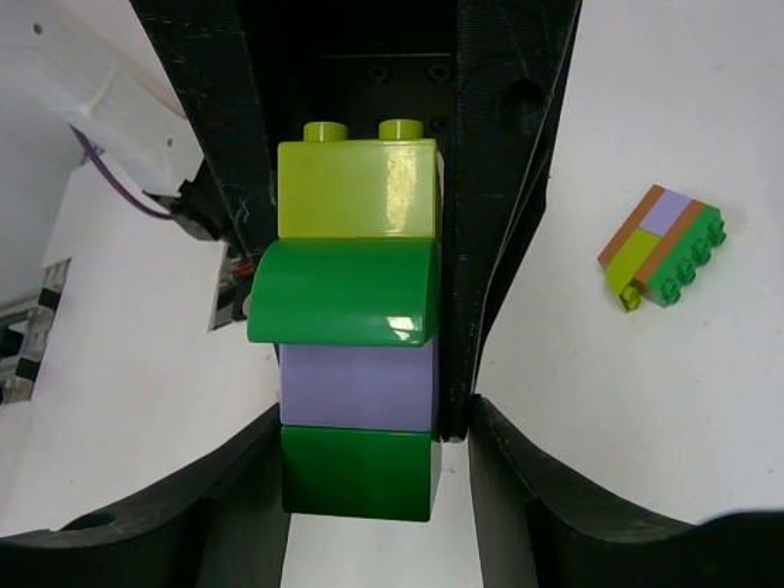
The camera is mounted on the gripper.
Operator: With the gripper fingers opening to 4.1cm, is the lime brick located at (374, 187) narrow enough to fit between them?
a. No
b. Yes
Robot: b
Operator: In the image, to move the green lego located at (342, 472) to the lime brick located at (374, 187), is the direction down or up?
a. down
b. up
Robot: b
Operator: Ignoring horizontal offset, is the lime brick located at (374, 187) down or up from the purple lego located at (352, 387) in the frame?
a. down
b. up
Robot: b
